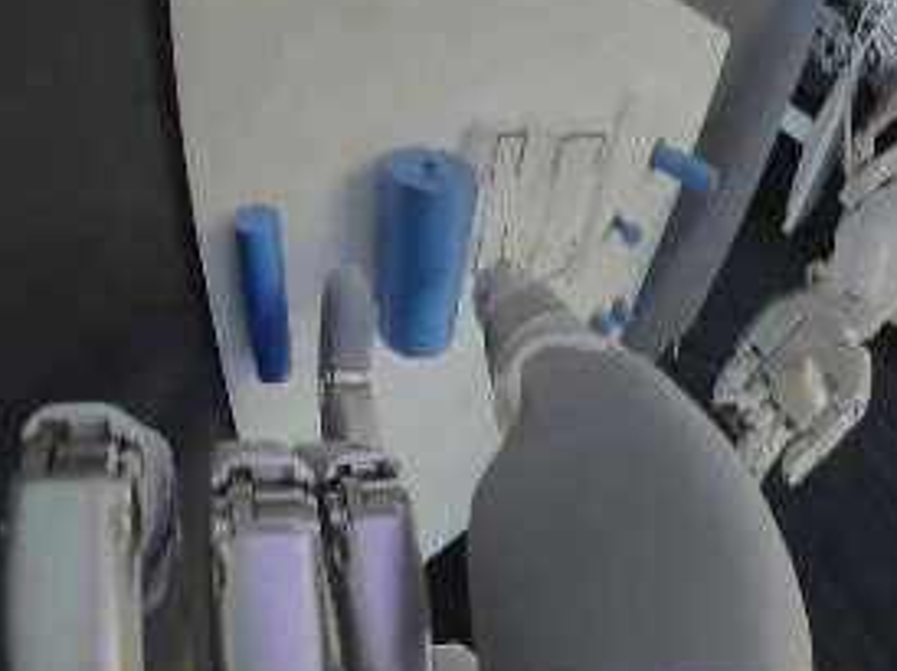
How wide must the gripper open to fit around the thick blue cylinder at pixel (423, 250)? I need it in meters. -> 0.034 metres
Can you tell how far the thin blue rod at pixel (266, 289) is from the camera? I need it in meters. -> 0.123 metres
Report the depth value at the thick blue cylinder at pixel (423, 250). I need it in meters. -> 0.141 metres
